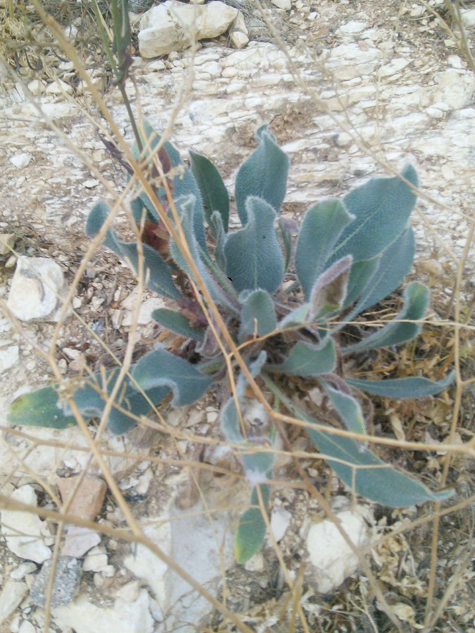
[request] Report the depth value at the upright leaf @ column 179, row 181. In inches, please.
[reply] Roughly 21.3 inches
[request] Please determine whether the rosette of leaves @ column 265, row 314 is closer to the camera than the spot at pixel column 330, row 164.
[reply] Yes
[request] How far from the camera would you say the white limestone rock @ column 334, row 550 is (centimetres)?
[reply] Roughly 50.9 centimetres
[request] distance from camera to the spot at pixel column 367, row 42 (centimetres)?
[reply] Roughly 71.0 centimetres
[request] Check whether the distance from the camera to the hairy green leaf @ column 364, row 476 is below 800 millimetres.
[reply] Yes
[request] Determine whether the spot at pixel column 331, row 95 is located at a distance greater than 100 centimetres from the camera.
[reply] No
